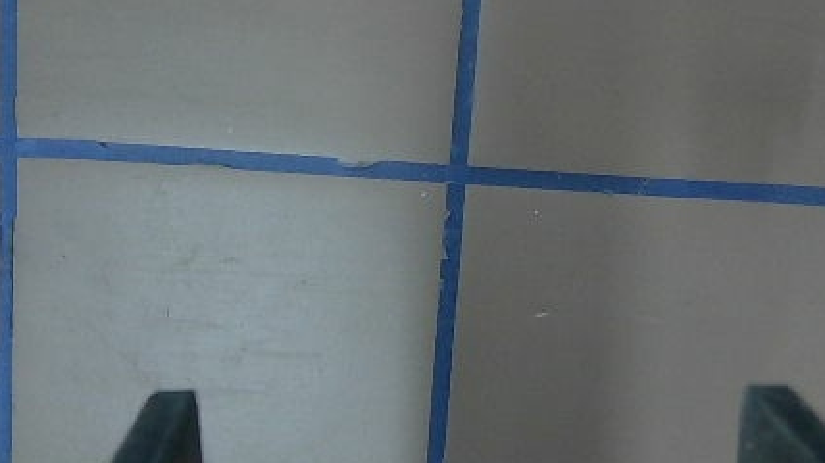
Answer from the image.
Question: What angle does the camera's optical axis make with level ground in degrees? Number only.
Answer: 81

